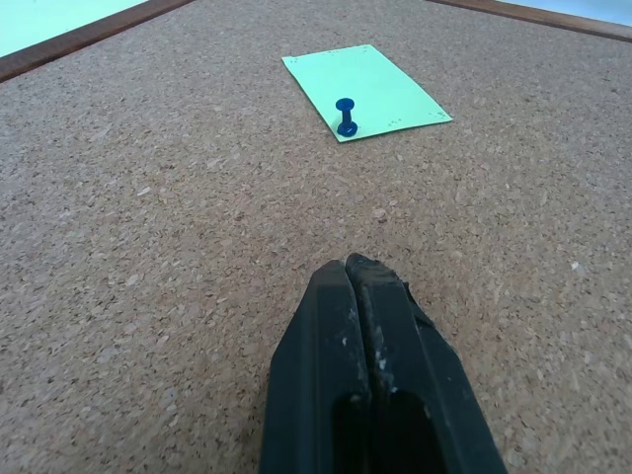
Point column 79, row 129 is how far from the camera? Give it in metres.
roughly 0.152 metres
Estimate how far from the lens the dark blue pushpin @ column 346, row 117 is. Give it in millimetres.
roughly 145 millimetres
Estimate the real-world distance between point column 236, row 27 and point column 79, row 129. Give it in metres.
roughly 0.112 metres
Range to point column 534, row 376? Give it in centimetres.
roughly 8.9 centimetres
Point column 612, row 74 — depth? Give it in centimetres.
roughly 18.4 centimetres
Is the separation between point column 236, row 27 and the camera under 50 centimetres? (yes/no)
yes
